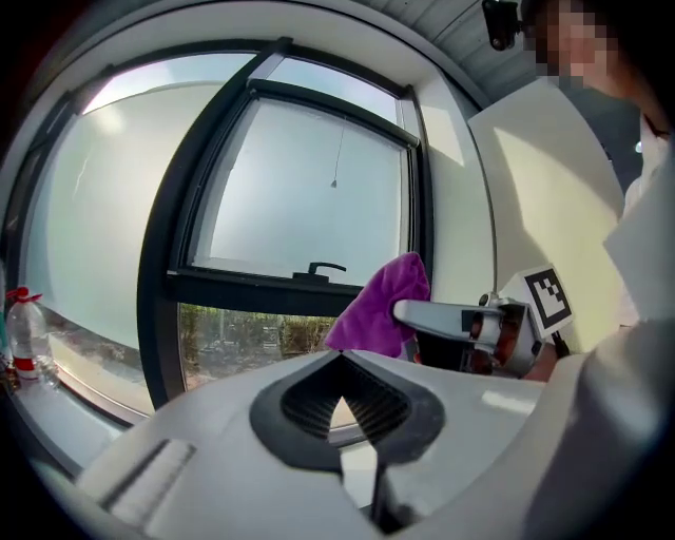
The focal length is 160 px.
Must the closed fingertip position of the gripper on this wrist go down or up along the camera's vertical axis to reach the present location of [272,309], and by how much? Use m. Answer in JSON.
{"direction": "down", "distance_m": 0.061}

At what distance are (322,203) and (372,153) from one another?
36.4cm

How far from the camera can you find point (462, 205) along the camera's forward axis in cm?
48.7

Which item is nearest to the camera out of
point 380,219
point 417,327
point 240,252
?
point 417,327

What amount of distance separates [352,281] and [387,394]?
0.52 m

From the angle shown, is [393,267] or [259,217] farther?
[259,217]

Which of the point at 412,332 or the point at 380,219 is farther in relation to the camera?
the point at 380,219

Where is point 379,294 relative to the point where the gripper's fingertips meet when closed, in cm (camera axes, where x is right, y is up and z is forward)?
(3.3, 2.9, 5.2)

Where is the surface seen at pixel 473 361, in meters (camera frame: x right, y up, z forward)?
(0.132, -0.089, 0.117)

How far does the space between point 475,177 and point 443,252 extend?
1.034 feet

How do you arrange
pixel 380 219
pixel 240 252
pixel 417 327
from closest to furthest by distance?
pixel 417 327 < pixel 240 252 < pixel 380 219

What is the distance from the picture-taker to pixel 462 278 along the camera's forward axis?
475mm

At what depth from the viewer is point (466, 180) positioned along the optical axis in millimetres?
463

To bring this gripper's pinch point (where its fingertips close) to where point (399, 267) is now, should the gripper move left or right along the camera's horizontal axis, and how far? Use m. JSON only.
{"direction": "right", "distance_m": 0.057}

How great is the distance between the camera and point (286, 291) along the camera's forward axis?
0.46 metres

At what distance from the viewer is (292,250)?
1.654ft

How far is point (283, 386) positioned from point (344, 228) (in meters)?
0.55

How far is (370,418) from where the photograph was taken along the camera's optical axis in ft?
0.24

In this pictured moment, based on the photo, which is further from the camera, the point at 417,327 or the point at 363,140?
the point at 363,140

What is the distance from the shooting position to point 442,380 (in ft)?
0.19

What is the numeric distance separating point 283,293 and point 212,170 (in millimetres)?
470

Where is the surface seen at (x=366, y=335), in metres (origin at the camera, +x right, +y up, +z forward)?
(0.027, -0.064, 0.150)

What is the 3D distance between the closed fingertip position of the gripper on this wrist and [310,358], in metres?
0.03

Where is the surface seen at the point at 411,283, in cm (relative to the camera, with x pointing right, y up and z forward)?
(7.7, -1.3, 16.0)

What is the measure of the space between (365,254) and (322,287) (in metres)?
0.22

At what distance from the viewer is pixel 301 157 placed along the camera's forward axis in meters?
0.51

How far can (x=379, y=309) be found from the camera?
0.16 meters
